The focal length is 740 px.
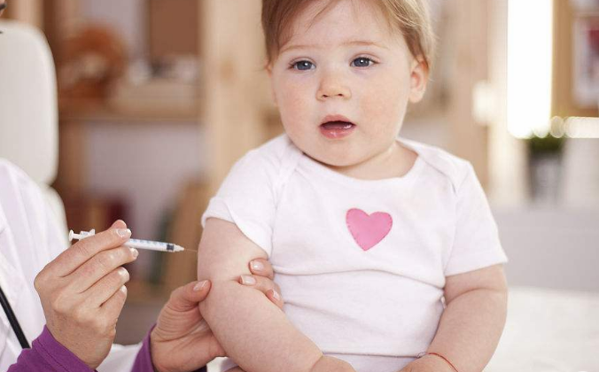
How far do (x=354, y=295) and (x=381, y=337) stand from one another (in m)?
0.07

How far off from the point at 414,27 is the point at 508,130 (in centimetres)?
219

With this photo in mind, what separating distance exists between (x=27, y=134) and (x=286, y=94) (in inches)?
38.4

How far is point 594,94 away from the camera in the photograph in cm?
313

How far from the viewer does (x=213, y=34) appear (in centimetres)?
306

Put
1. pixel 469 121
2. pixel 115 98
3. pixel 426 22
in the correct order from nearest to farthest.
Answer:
pixel 426 22 < pixel 469 121 < pixel 115 98

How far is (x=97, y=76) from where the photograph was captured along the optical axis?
337cm

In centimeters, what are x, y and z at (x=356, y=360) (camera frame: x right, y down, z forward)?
(8, 24, 101)

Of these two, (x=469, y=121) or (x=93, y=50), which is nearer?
(x=469, y=121)

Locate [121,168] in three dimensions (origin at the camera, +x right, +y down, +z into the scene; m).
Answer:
(-0.89, -0.09, 3.68)

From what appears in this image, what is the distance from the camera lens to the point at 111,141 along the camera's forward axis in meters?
3.69

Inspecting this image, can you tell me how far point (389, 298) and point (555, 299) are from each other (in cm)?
84

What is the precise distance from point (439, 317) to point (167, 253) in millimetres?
2319

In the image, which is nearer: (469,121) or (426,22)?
(426,22)

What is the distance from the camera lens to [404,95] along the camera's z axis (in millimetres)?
1084

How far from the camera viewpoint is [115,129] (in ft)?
12.1

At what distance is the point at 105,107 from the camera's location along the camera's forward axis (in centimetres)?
337

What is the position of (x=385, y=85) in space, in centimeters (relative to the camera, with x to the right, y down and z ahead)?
(12, -14, 104)

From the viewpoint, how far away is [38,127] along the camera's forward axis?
1.79 meters

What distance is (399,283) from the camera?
1.03m

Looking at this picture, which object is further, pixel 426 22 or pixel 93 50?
pixel 93 50

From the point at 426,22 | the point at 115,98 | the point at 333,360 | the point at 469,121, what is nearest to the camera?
the point at 333,360

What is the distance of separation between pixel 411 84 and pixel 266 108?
6.68ft
